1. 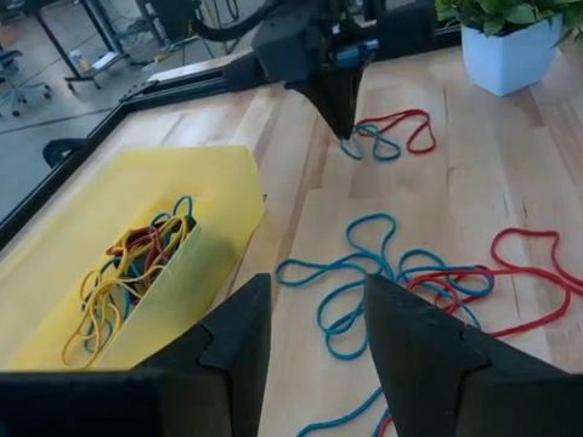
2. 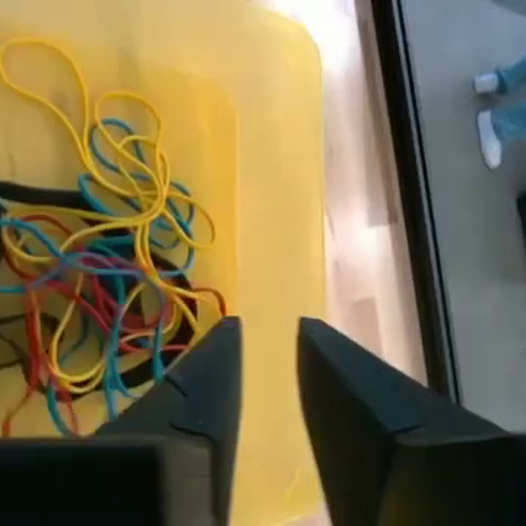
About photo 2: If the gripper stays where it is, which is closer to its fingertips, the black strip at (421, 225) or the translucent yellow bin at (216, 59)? The translucent yellow bin.
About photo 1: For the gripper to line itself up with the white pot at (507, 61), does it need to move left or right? Right.
